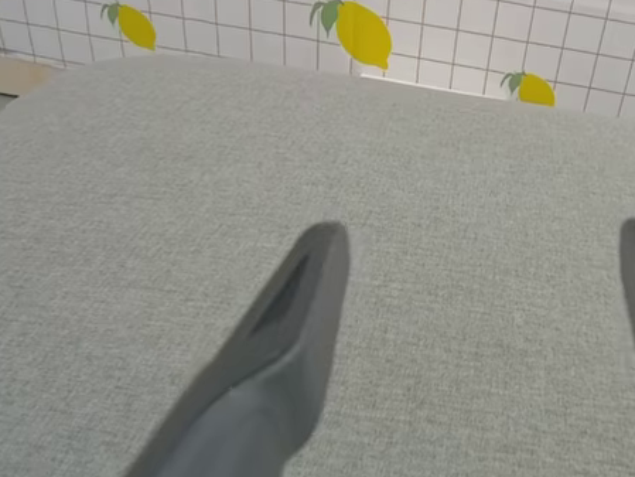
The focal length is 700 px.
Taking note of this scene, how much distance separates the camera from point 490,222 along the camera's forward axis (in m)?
0.310

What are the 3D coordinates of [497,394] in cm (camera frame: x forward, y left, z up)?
(23.2, -6.1, -5.3)

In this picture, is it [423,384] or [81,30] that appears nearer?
[423,384]

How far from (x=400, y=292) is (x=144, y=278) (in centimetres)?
10.0

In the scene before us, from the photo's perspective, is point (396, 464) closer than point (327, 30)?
Yes

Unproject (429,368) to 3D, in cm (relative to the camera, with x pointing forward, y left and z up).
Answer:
(24.2, -3.9, -4.6)

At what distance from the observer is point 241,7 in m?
0.983

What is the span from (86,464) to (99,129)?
0.221 meters

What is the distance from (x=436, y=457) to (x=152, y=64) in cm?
35.9

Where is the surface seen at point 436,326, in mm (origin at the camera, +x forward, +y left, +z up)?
(259, -45, -33)

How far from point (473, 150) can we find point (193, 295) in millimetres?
177

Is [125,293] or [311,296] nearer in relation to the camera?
[311,296]

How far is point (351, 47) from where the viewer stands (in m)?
0.969

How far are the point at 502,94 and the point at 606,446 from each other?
786 millimetres

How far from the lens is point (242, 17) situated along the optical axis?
3.250ft

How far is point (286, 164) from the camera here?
0.355 metres

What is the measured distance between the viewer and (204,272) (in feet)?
0.945

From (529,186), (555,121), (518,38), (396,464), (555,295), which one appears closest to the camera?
(396,464)

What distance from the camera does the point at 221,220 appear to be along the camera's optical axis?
1.038ft

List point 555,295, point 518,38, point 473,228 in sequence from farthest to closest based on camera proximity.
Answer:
1. point 518,38
2. point 473,228
3. point 555,295

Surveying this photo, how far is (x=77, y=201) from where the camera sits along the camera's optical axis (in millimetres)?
335

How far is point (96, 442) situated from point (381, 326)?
99 mm

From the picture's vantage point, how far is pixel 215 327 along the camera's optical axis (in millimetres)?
263
